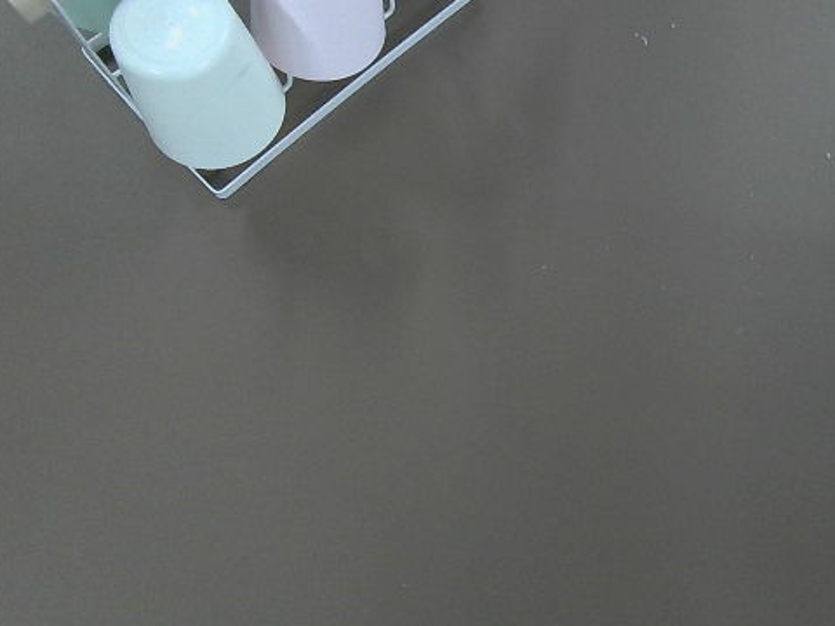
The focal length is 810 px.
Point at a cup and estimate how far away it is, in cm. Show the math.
Position in the image: (204, 87)
Endpoints: (134, 102), (252, 43)
Size in the image = √((252 − 134)² + (102 − 43)²) = 132 px
Real size ≈ 6.5 cm
Distance = focal length × real size ÷ size in the image = 810 × 6.5 ÷ 132 = 39.9 cm
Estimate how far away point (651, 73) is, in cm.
59.2
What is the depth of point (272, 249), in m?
0.524
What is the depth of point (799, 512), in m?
0.538
